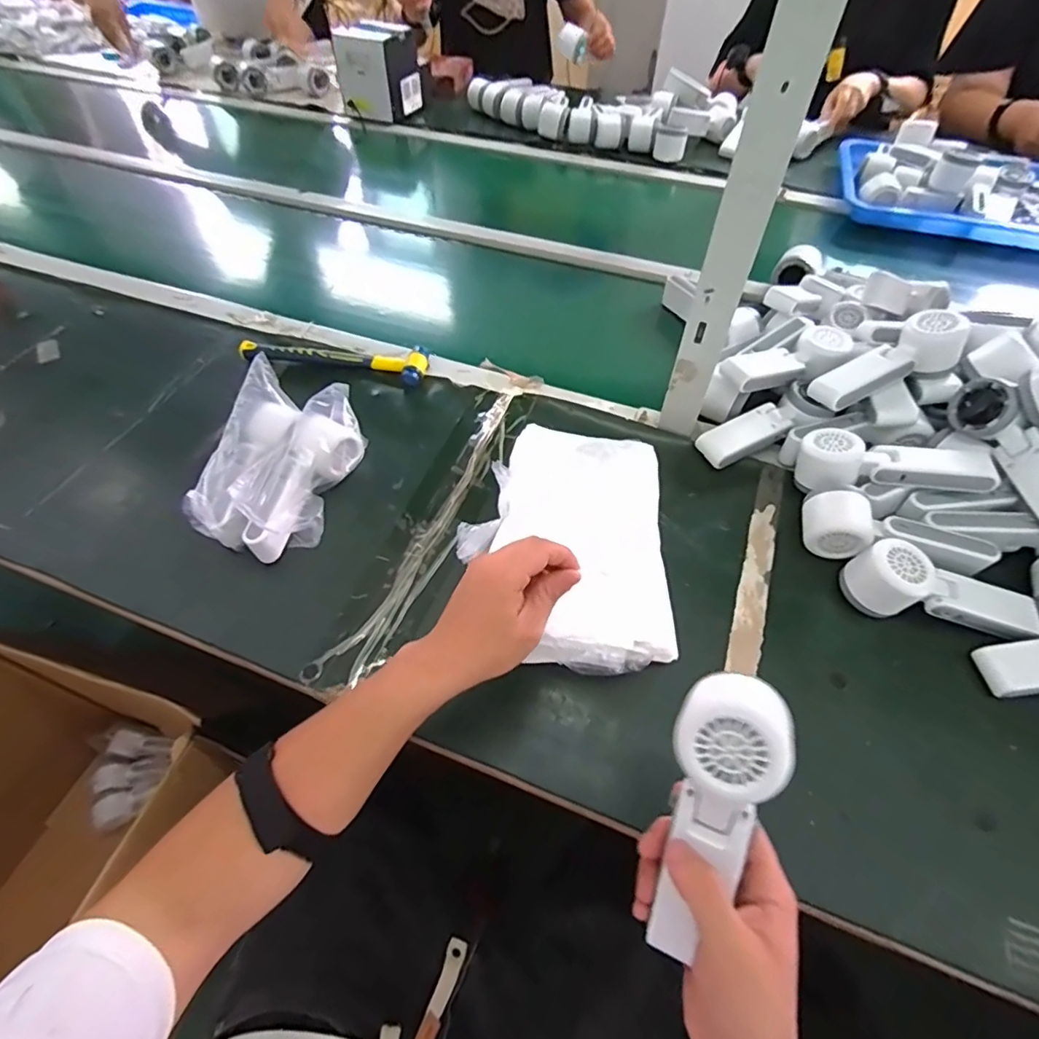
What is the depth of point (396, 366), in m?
0.691
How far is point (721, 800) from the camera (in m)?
0.291
